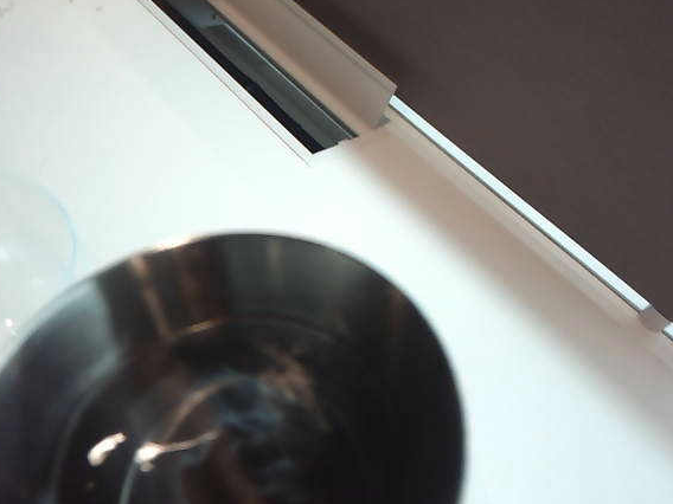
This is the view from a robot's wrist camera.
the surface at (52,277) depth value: 364 millimeters.
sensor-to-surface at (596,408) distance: 414 millimeters.
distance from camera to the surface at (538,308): 465 millimeters.
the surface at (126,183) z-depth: 431 millimeters.
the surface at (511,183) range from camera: 519 millimeters.
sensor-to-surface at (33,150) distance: 428 millimeters.
